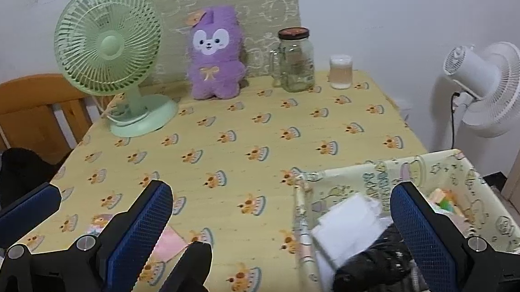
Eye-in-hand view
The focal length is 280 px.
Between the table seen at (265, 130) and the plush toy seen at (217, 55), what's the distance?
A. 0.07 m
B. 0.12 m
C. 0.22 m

C.

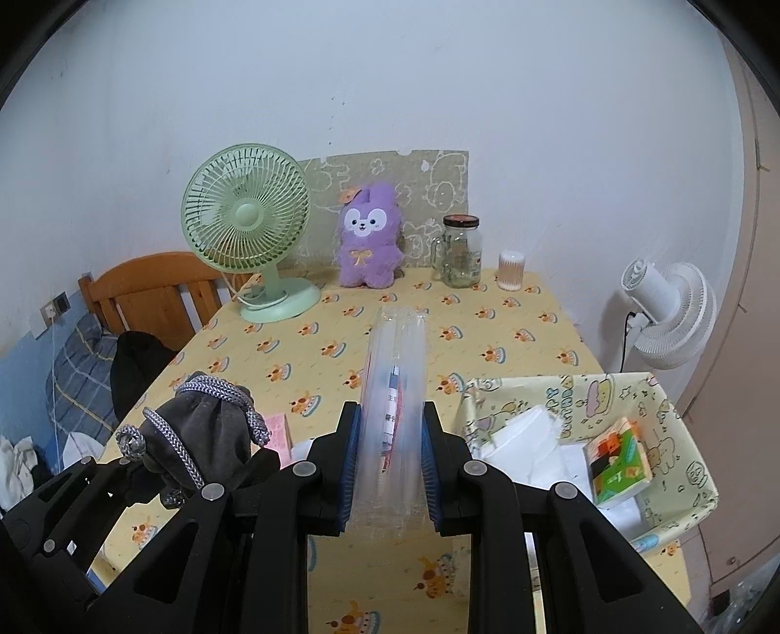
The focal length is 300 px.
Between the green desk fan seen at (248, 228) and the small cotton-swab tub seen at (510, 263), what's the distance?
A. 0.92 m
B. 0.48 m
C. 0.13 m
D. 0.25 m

B.

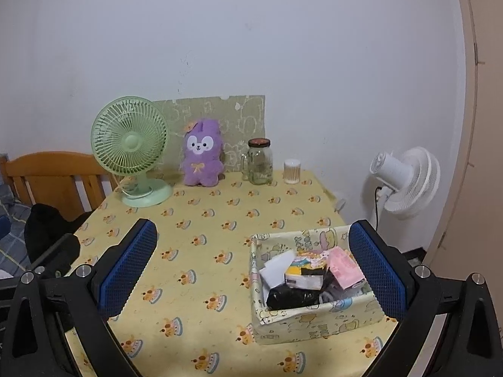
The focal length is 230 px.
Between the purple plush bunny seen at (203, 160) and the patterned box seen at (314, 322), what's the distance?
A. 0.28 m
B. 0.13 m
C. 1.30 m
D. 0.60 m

D.

